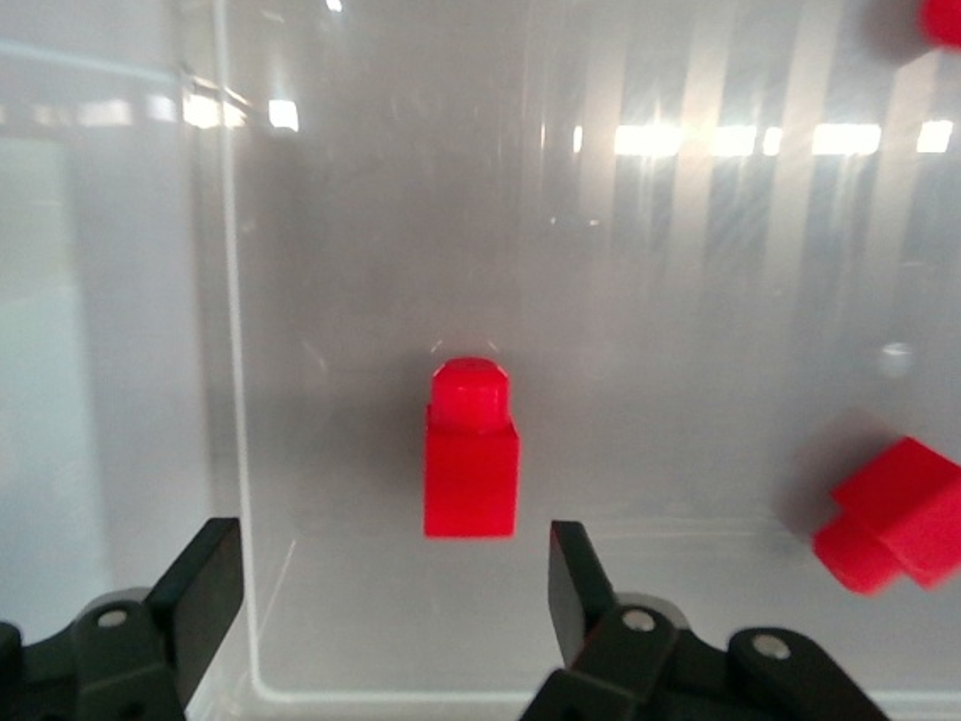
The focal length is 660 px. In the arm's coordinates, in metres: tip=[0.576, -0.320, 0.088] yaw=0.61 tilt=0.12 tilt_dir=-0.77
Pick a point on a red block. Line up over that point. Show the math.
Red block: pixel (472, 442)
Going straight down, the gripper lands at: (402, 434)
Error right in the picture ≈ 0.024 m
Error up in the picture ≈ 0.011 m
Picture right, in the arm's axes = (cos(yaw), sin(yaw)) = (cos(0.61), sin(0.61)) = (0.820, 0.573)
Picture up, in the arm's axes = (-sin(yaw), cos(yaw)) = (-0.573, 0.820)
Move = error right · picture right + error up · picture up = 0.024 · (0.820, 0.573) + 0.011 · (-0.573, 0.820) = (0.013, 0.023) m
New position = tip + move = (0.576, -0.320) + (0.013, 0.023) = (0.589, -0.297) m
Distance to move = √(0.013² + 0.023²) = 0.026 m
Already lined up (within 0.02 m)? 0.026 ≥ 0.02, so no
